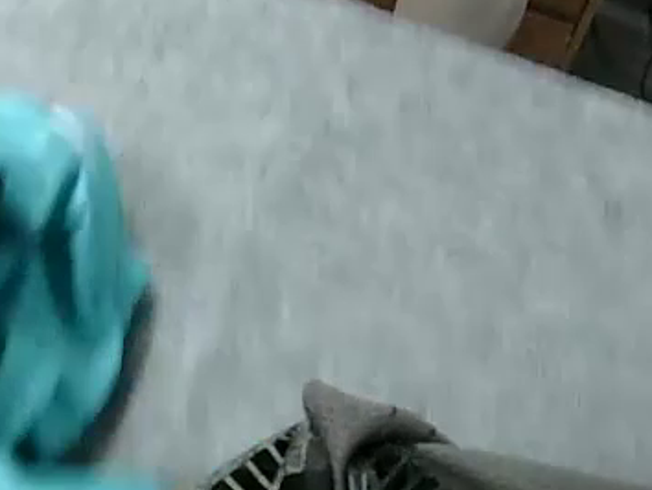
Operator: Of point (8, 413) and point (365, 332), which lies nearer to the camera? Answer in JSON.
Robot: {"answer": "point (8, 413)"}
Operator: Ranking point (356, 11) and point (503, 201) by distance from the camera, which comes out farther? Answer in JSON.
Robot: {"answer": "point (356, 11)"}
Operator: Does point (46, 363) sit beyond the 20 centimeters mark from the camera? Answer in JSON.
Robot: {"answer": true}
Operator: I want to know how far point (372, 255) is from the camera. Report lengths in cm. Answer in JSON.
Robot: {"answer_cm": 38.7}
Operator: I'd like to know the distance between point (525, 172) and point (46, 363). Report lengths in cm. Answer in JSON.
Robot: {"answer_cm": 24.1}
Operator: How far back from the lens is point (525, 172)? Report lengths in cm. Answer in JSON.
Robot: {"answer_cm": 41.9}
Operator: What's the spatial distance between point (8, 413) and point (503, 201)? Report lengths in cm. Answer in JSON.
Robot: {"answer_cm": 24.0}
